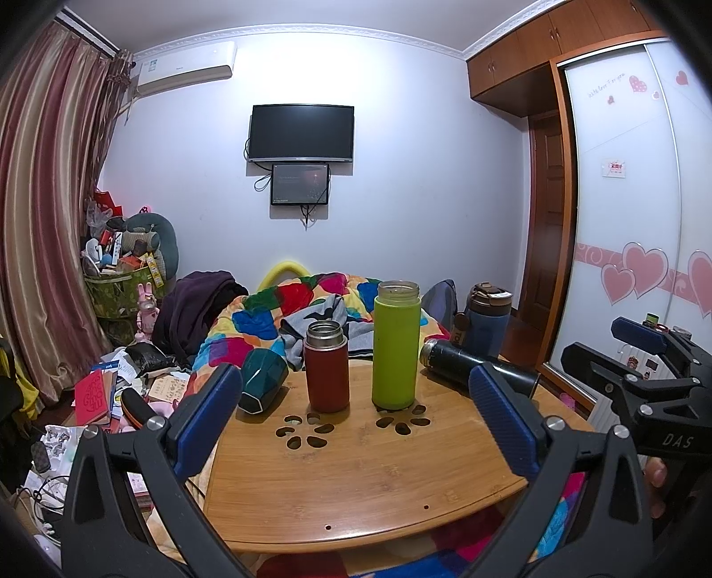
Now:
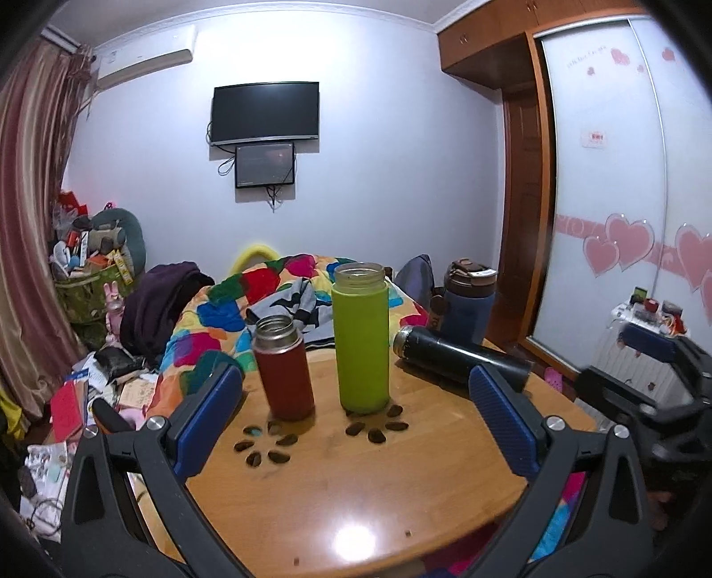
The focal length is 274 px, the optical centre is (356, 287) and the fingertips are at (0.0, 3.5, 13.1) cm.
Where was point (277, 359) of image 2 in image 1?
[324, 356]
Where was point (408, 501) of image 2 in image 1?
[427, 482]
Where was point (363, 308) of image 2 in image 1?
[400, 318]
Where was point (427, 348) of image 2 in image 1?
[450, 359]
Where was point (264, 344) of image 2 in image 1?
[314, 343]
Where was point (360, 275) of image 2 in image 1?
[398, 290]
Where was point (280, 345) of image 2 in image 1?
[327, 344]
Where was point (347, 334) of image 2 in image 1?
[384, 340]
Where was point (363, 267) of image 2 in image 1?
[399, 284]
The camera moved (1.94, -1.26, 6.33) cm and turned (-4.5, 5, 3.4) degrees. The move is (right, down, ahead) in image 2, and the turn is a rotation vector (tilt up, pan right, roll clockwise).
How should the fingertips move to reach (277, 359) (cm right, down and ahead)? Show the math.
Same point in image 1: (324, 356)
Lens distortion: too large to triangulate
Depth ≈ 27.8 cm
Right of the camera ≈ -8.5 cm
Down from the camera ≈ 7.7 cm
Offset = (right, down, depth) − fingertips = (-8.5, 7.7, 27.8) − (0.0, 3.5, 13.1) = (-8.5, 4.2, 14.7) cm
Would closing now pinch that exact spot? no
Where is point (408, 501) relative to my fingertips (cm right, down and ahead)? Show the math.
Same point in image 1: (427, 482)
Lens distortion: too large to triangulate
Depth ≈ 19.8 cm
Right of the camera ≈ 4.9 cm
Down from the camera ≈ 20.3 cm
Offset = (right, down, depth) − fingertips = (4.9, 20.3, 19.8) − (0.0, 3.5, 13.1) = (4.9, 16.8, 6.7) cm
Would closing now pinch that exact spot? no
